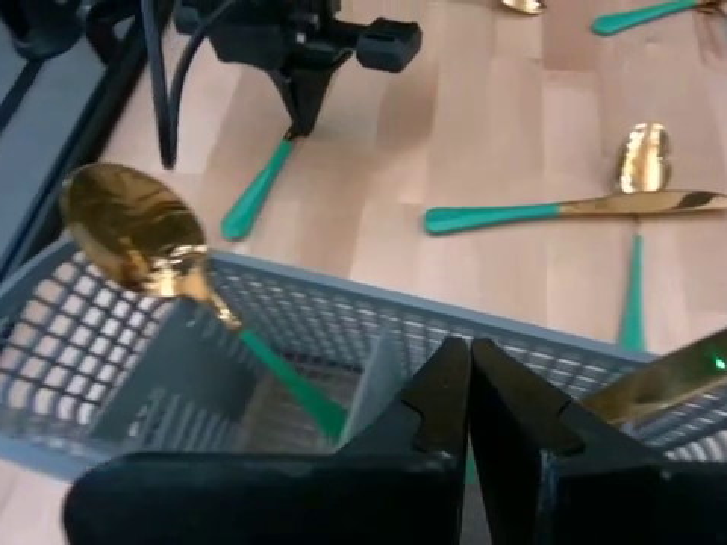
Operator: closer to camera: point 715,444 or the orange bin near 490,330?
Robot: Not in the image
Operator: What's the depth of the teal handle near 514,217 in this frame?
Robot: About 36 cm
Operator: Is the gold spoon near 146,244 more than 10 cm from where the picture was taken? (yes/no)
Robot: Yes
Operator: Along the viewing direction, how far away is point 453,239?
Robot: About 37 cm
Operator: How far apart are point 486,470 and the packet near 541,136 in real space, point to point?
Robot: Not in this picture
Operator: Guess how far the wooden desk near 523,138 is from the lens.
Robot: About 40 cm
Operator: What's the z-distance of point 333,43 from the camera?
Robot: About 35 cm
